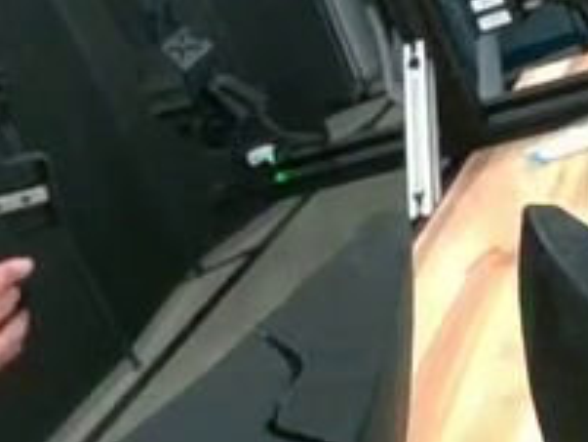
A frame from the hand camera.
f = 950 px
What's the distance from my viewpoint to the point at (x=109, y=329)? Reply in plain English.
Measured from the camera, the point at (x=109, y=329) is 3.06 m away.
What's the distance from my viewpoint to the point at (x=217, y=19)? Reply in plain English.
Measured from the camera, the point at (x=217, y=19) is 3.43 m away.
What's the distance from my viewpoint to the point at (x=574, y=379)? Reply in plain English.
Measured from the camera, the point at (x=574, y=379) is 0.09 m away.
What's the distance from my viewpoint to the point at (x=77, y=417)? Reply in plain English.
Measured from the camera, the point at (x=77, y=417) is 2.89 m away.
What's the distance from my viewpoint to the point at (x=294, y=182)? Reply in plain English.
Measured from the camera, the point at (x=294, y=182) is 0.93 m away.
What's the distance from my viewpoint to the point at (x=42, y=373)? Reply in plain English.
Measured from the camera, the point at (x=42, y=373) is 2.82 m away.
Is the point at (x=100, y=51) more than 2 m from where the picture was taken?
yes
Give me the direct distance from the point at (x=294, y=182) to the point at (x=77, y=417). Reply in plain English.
The actual distance between the point at (x=294, y=182) and the point at (x=77, y=417) is close to 2.14 m.
